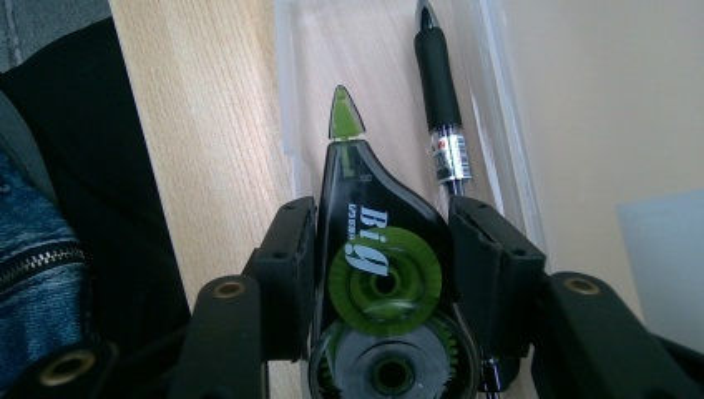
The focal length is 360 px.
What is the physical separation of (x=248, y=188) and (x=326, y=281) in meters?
0.063

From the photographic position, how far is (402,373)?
3.37 inches

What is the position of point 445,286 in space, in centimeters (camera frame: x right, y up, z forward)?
(2.4, -2.2, 9.0)

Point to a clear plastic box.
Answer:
(488, 100)

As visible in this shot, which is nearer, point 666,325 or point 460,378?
point 460,378

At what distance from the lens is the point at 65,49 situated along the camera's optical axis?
25.1 centimetres

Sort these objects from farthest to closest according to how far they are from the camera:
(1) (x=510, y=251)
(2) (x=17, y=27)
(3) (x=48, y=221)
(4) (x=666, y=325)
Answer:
(2) (x=17, y=27) > (3) (x=48, y=221) > (4) (x=666, y=325) > (1) (x=510, y=251)

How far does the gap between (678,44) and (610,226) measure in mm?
76

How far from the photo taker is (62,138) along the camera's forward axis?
23.3 centimetres

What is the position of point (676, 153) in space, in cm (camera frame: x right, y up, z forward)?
(11.5, 1.6, 12.7)

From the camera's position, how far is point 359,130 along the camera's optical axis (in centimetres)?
9.4

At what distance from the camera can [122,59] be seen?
244 mm

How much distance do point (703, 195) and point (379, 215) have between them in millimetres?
119

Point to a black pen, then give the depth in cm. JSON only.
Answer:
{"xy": [440, 92], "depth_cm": 12.6}

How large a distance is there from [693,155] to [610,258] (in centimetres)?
4.8

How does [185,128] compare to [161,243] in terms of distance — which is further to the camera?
[161,243]

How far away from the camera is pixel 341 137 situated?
0.094 meters

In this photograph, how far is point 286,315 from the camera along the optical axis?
0.072 m

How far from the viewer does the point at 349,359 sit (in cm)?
8.7
